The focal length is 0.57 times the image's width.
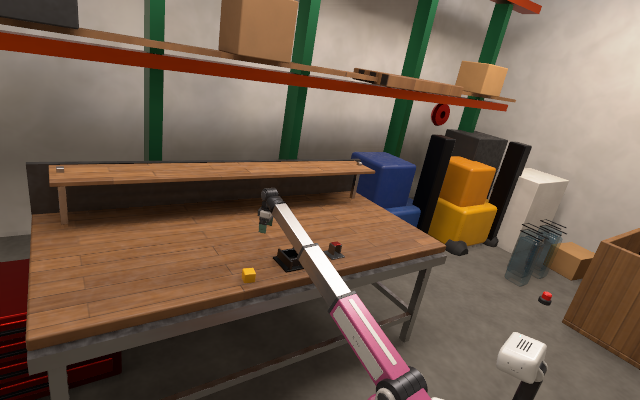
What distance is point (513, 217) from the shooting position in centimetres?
488.2

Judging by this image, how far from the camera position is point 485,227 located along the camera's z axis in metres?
4.940

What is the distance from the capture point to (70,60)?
3165 millimetres

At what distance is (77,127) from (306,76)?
6.970 feet

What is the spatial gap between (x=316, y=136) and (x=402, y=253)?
9.082ft

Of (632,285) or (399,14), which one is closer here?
(632,285)

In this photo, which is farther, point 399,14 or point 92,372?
point 399,14

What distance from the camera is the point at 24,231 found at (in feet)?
11.354

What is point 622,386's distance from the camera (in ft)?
9.579

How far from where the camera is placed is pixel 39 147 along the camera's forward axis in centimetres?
327.8

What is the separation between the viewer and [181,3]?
11.340 ft

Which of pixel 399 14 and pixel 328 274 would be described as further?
pixel 399 14

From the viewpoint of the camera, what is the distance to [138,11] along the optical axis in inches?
129.82

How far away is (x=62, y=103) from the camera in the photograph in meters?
3.248

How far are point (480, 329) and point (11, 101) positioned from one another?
4402mm

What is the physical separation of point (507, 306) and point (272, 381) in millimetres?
2545

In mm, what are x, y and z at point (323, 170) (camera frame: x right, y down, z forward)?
(27, -225, 2853)

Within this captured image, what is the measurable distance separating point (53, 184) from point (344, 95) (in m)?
3.678

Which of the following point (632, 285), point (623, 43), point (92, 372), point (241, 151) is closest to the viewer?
point (92, 372)

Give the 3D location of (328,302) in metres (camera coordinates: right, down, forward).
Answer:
(0.036, 0.429, 1.562)

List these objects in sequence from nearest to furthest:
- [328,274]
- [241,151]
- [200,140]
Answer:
[328,274] < [200,140] < [241,151]

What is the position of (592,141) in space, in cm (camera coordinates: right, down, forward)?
(369.3, -79.3, 506.1)

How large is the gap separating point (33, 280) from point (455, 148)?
481.9 centimetres
